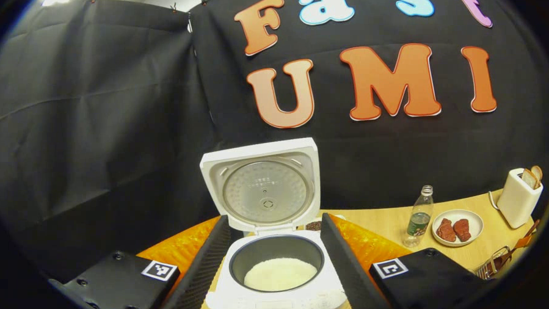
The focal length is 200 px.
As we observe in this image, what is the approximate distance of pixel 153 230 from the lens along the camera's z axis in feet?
2.20

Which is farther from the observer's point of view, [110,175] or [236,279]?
[110,175]

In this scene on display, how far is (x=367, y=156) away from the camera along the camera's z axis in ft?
2.35

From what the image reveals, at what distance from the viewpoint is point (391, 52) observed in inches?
20.75

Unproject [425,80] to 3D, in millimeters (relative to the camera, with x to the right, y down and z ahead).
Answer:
(548, -288, 497)

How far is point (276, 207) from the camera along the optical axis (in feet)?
1.44

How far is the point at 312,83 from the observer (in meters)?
0.74

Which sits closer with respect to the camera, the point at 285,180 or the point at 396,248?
the point at 396,248

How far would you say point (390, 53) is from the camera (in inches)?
20.93

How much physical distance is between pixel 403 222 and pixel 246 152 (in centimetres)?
60.5

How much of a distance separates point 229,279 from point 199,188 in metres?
0.70

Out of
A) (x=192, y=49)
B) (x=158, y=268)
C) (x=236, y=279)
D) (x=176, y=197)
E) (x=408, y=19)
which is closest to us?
(x=158, y=268)

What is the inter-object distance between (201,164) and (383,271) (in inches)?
15.00

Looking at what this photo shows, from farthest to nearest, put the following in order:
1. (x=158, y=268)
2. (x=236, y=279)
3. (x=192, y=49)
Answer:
1. (x=192, y=49)
2. (x=236, y=279)
3. (x=158, y=268)

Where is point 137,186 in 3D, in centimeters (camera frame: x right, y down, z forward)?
(-55.3, 16.1, 64.0)

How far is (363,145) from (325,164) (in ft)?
0.65

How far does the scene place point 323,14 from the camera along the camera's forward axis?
23.65 inches

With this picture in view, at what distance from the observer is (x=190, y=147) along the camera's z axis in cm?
93.4

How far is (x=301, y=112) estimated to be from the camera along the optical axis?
2.659ft

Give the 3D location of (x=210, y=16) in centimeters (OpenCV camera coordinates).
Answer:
(-41.8, -99.8, 90.8)

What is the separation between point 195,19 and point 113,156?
1145 mm

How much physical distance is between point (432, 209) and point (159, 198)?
98.0 cm
